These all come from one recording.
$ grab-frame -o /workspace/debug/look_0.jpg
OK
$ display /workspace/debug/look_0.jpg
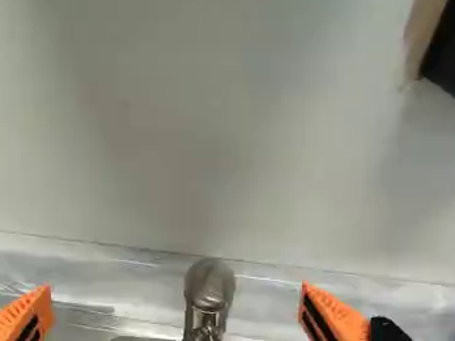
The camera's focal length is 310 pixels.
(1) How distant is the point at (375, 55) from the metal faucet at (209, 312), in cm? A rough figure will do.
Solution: Close to 26 cm.
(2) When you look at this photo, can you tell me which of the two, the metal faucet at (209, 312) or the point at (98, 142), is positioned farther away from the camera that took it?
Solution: The point at (98, 142), by depth.
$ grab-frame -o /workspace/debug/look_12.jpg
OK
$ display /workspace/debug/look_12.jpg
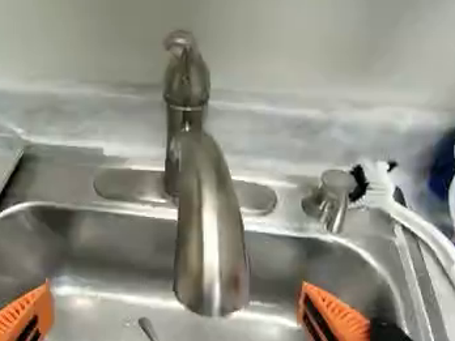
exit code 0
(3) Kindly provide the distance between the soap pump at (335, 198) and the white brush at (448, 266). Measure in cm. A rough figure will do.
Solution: roughly 16 cm
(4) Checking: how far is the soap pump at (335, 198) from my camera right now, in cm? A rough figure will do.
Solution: That's 41 cm.
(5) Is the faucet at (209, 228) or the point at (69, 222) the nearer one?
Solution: The faucet at (209, 228) is nearer.
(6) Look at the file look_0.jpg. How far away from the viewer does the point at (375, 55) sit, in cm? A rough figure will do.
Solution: Maybe 29 cm.
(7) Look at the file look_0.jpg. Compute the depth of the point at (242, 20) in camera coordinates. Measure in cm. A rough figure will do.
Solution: Roughly 27 cm.
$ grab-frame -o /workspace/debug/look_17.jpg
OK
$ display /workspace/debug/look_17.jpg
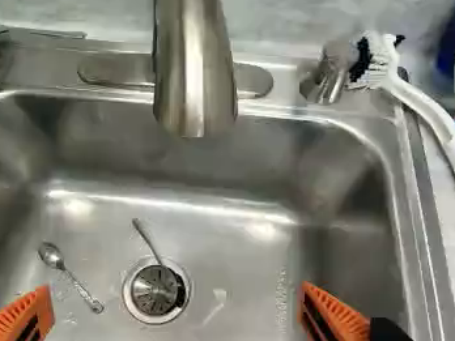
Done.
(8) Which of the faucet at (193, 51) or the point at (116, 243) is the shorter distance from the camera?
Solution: The faucet at (193, 51) is closer.
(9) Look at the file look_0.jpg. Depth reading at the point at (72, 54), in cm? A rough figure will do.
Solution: The point at (72, 54) sits about 28 cm away.
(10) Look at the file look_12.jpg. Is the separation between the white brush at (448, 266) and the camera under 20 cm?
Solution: No.
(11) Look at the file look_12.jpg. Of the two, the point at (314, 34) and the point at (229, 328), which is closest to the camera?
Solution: The point at (314, 34), it seems.
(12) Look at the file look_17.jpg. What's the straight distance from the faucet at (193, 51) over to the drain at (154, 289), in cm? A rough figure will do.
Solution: Around 43 cm, point to point.
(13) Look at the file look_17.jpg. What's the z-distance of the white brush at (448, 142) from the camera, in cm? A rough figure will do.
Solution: Roughly 42 cm.
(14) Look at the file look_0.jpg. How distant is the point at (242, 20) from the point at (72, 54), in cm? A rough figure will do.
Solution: They're about 15 cm apart.
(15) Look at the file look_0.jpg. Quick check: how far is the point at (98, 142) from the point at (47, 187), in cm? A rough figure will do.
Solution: Roughly 10 cm.
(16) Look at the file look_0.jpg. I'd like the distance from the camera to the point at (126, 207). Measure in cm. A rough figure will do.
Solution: Around 37 cm.
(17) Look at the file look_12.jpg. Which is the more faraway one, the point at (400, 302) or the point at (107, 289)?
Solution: The point at (107, 289) is further.
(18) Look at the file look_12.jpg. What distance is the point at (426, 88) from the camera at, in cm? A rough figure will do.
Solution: It's roughly 46 cm from the lens.
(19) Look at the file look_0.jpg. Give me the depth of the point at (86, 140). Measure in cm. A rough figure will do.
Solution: Somewhere near 33 cm.
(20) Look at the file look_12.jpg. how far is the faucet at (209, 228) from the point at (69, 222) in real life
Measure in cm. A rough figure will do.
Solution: 33 cm
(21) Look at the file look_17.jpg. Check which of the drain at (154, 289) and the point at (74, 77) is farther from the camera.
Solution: I think the drain at (154, 289).
